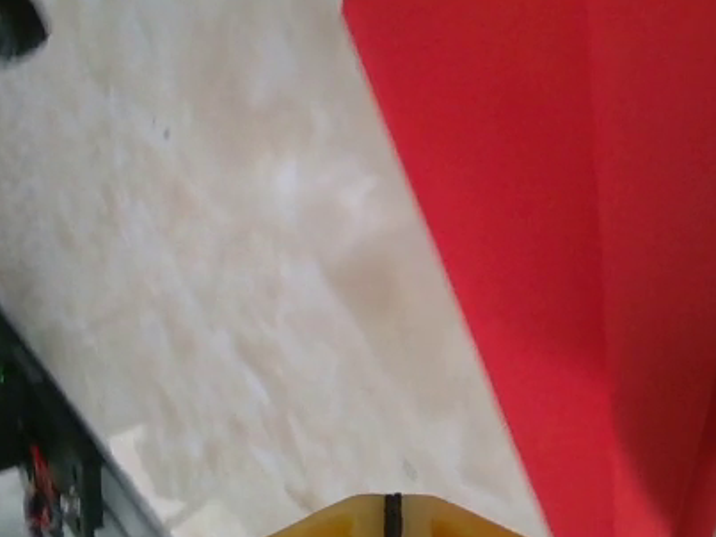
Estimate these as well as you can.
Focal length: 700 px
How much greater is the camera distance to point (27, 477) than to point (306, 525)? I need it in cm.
Point (27, 477) sits 36.0 centimeters further back.
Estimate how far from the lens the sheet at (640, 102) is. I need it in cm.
Looks like 10.5 centimeters.
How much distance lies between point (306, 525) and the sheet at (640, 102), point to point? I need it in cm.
Just about 7.8 centimeters.
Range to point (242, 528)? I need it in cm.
Close to 24.8 centimeters.
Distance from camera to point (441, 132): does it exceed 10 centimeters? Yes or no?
yes
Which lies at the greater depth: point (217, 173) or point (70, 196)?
Farther: point (70, 196)
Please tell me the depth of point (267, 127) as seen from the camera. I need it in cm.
18.9 centimeters from the camera.
